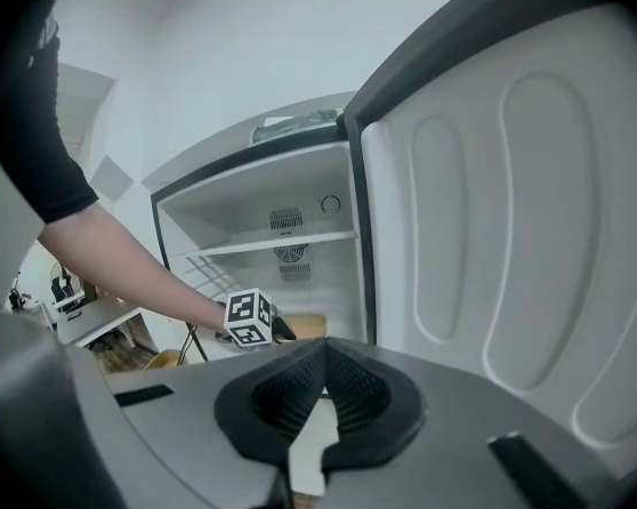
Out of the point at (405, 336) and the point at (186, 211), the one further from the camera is the point at (186, 211).
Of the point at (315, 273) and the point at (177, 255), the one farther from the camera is the point at (315, 273).
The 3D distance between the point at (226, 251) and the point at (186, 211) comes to 15.5 cm.
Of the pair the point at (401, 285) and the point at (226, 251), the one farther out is the point at (226, 251).
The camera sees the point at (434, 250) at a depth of 9.4 cm.
